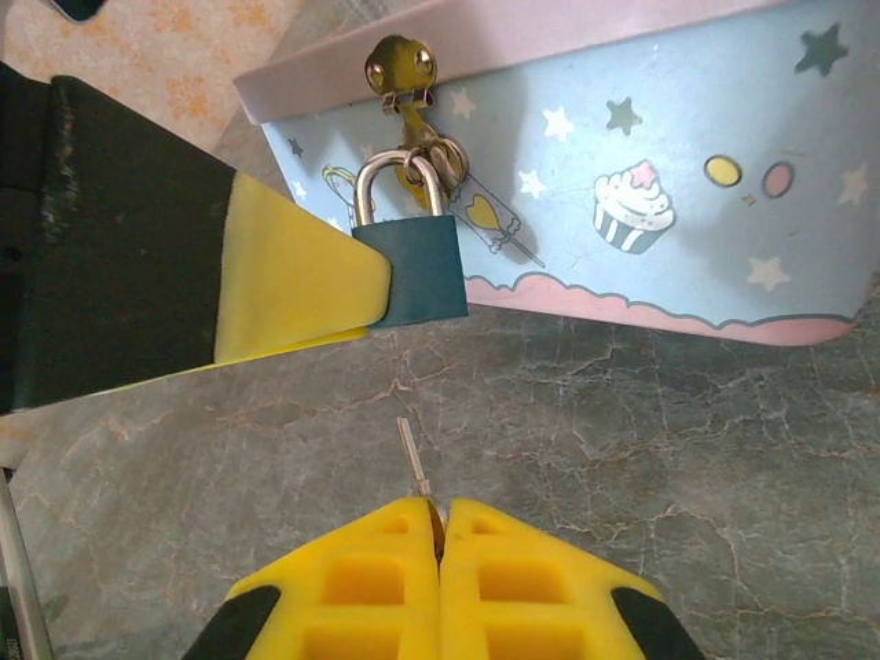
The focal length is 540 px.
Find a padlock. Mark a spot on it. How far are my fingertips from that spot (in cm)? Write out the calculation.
Where the fingertips would meet: at (447, 527), depth ≈ 9.3 cm
Padlock: at (420, 246), depth ≈ 12.4 cm
Ahead = object depth - fingertip depth = 12.4 - 9.3 = 3.1 cm
Right of the fingertips ≈ -0.6 cm
Down from the fingertips ≈ -5.3 cm
Distance = sqrt(ahead^2 + right^2 + down^2) = sqrt(3.1^2 + (-0.6)^2 + (-5.3)^2) = 6.2 cm
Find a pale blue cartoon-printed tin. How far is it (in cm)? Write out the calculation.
Position in the image: (674, 179)
Edges: (652, 33), (652, 326)
Size in the image = 326 - 33 = 293 px
Actual size ≈ 6.2 cm
Distance from the camera = focal length * actual size / size in the image = 540 * 6.2 / 293 = 11.4 cm
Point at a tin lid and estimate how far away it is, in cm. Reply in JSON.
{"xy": [475, 37], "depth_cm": 10.9}
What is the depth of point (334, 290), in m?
0.113
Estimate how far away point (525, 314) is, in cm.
22.8
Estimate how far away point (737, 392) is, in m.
0.164
